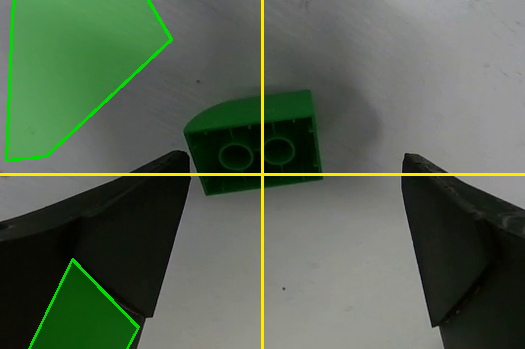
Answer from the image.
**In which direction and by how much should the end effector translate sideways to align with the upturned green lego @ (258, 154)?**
left 14 mm

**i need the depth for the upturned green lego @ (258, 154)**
155 mm

